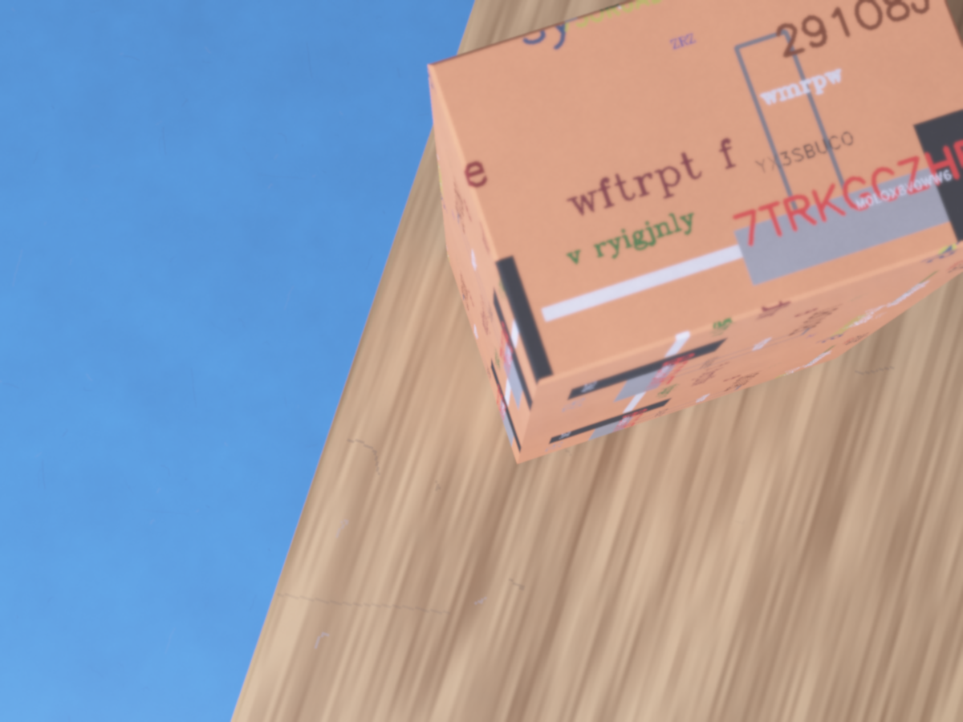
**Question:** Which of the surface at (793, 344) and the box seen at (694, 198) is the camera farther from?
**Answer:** The surface at (793, 344)

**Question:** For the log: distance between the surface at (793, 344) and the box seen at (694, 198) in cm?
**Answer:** 8.9 cm

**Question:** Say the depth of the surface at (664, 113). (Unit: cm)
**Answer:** 29.2 cm

